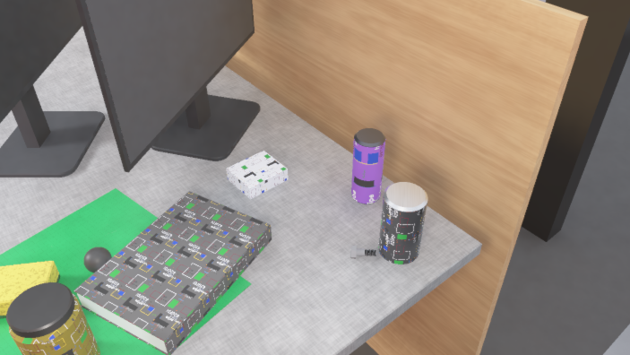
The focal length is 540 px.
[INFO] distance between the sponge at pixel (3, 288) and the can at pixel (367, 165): 570 millimetres
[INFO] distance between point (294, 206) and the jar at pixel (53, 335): 439 millimetres
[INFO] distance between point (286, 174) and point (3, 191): 514 millimetres
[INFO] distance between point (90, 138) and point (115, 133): 307 millimetres
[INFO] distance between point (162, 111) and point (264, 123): 265 millimetres
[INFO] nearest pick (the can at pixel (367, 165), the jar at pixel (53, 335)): the jar
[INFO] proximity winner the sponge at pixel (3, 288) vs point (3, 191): the sponge at pixel (3, 288)
